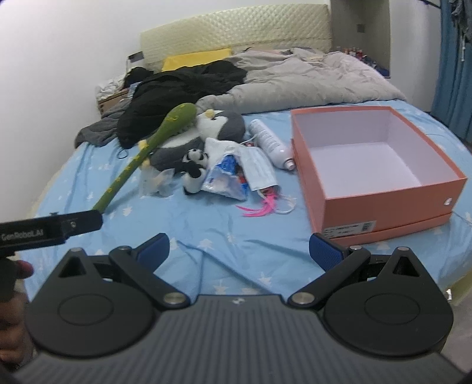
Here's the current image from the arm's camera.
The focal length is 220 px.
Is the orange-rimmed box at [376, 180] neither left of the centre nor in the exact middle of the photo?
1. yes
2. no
1
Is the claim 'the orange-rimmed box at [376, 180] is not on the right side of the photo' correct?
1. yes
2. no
2
